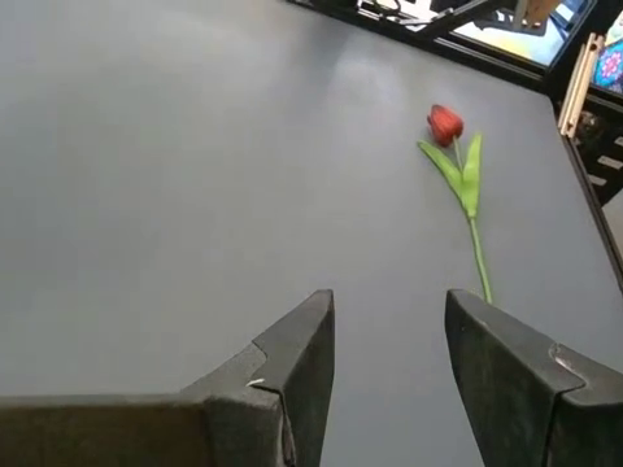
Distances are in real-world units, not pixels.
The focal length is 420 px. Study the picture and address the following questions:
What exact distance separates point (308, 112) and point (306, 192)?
0.410 feet

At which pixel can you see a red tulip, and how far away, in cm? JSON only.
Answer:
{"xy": [448, 126], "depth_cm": 45.8}

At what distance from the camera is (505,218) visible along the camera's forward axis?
0.42 metres

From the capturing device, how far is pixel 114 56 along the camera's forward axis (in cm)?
44.2

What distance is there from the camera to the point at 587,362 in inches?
2.47

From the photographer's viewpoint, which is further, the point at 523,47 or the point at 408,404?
the point at 523,47

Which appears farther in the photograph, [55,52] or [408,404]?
[55,52]

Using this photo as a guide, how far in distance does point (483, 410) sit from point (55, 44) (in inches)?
19.64

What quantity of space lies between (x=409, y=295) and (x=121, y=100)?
12.21 inches

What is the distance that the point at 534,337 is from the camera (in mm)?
73

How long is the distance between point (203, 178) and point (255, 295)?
11.9cm

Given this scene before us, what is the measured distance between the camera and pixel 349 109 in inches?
19.00

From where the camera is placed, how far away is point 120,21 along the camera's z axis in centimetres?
48.7

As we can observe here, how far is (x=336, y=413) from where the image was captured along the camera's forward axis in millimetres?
256

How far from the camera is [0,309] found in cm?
25.7

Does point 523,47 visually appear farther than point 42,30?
Yes

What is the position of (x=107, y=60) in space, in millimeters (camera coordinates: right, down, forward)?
(-199, -170, 433)

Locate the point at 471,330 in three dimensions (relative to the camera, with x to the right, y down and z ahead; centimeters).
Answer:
(3.3, 2.0, 8.4)
